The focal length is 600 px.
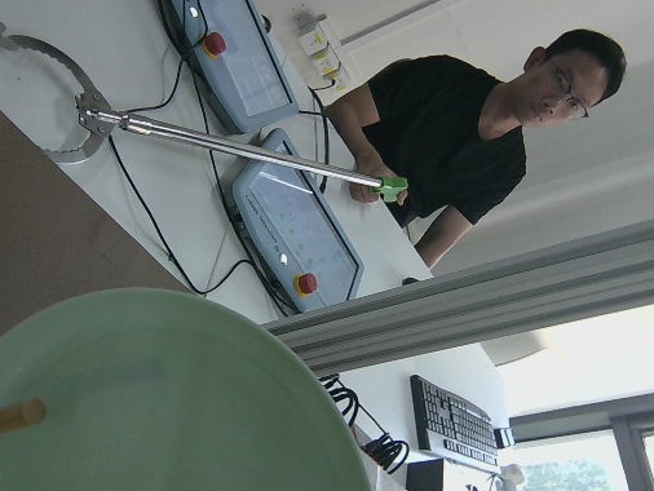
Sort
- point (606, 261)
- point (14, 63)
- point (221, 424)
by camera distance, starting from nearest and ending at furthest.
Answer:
1. point (221, 424)
2. point (606, 261)
3. point (14, 63)

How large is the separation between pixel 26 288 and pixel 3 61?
280 mm

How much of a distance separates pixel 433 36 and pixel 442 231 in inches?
42.37

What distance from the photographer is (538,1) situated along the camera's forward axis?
2219mm

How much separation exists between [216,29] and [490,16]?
67.58 inches

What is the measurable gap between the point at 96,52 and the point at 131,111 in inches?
2.93

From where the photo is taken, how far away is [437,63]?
59.76 inches

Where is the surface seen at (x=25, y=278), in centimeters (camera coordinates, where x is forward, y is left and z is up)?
(39.9, 20.0, -2.2)

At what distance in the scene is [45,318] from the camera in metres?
0.231

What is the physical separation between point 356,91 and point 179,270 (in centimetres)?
92.6

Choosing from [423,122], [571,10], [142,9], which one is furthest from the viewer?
[571,10]

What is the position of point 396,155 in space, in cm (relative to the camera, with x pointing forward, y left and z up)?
(153.6, -17.8, 23.1)

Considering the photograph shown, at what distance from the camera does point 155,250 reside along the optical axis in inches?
26.51

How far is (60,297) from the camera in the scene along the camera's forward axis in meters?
0.419

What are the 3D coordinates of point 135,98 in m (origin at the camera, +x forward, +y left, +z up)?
(0.716, 0.229, 0.176)

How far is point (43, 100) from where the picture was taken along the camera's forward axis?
23.23 inches

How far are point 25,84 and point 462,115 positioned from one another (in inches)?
45.03

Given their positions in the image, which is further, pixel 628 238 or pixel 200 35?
pixel 200 35

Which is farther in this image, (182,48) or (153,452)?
(182,48)

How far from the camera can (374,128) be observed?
1522 mm

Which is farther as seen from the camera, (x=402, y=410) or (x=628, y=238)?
(x=402, y=410)

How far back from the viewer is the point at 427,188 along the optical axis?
158.7cm

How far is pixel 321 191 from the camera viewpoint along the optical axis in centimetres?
106.1
